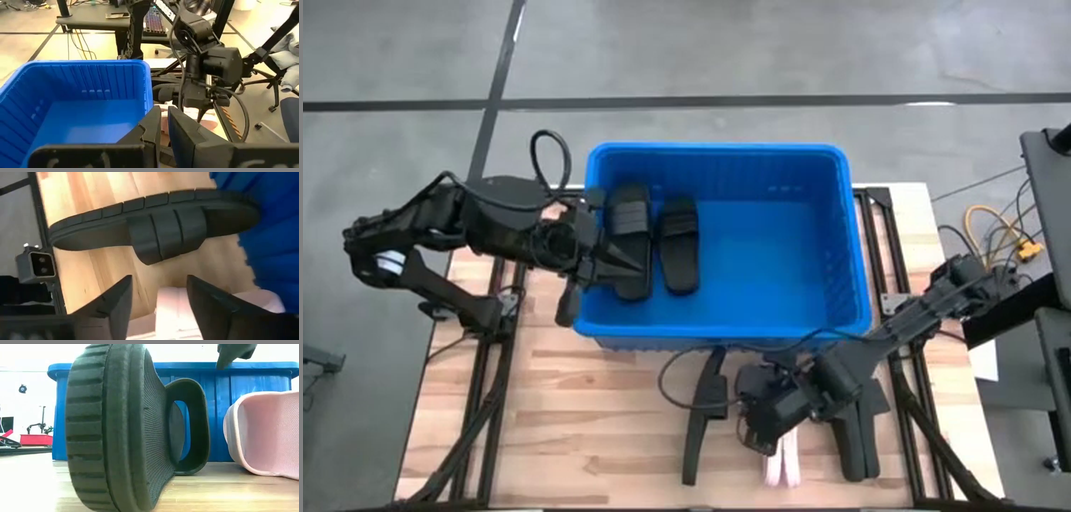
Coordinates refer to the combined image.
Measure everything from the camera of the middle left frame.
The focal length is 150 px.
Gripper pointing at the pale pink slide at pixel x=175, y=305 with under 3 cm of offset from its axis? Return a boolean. False
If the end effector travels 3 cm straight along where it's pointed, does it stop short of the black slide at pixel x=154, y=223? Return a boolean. True
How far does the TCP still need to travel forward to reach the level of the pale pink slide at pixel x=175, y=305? 3.4 cm
